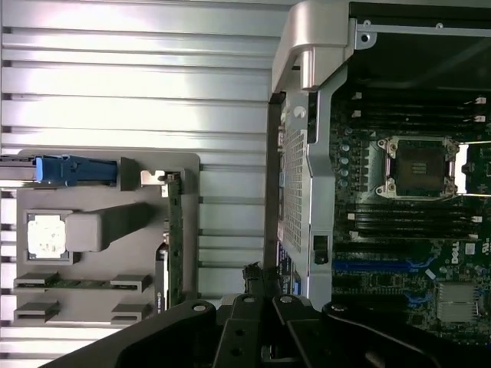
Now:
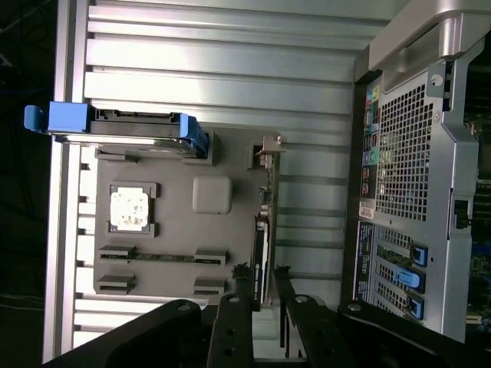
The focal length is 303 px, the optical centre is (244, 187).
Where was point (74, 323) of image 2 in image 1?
[1, 350]
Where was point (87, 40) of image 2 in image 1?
[3, 68]
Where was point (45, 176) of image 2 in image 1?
hidden
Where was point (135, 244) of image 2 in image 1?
[57, 270]
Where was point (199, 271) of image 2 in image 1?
[120, 295]
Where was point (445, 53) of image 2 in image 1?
[304, 85]
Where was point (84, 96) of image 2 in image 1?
[3, 125]
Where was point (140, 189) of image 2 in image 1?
[57, 217]
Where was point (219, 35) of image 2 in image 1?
[135, 59]
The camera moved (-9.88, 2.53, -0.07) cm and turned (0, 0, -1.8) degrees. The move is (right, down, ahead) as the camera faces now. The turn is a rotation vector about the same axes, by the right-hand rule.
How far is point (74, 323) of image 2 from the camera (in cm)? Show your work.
Match in image 1: (1, 350)
Lens distortion: small
Without the rotation = (1, 350) rotated by (0, 0, 1.8) degrees = (-4, 342)
Shift in x = -4 - 74 = -78 px
Pixels from centre = -4 - 244 = -248 px
Depth = (focal length × move right - pixels from centre × move ahead) / shift = (303 × (-9.88) - (-248) × (-0.07)) / (-78) = (-2993.64 - 17.36) / (-78) = -3011 / (-78) = 38.6 cm
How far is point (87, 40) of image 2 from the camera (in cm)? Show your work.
Match in image 1: (3, 68)
Lens distortion: small
Without the rotation = (3, 68) rotated by (0, 0, 1.8) degrees = (7, 60)
Shift in x = 7 - 87 = -80 px
Pixels from centre = 7 - 244 = -237 px
Depth = (focal length × move right - pixels from centre × move ahead) / shift = (303 × (-9.88) - (-237) × (-0.07)) / (-80) = (-2993.64 - 16.59) / (-80) = -3010.23 / (-80) = 37.6 cm
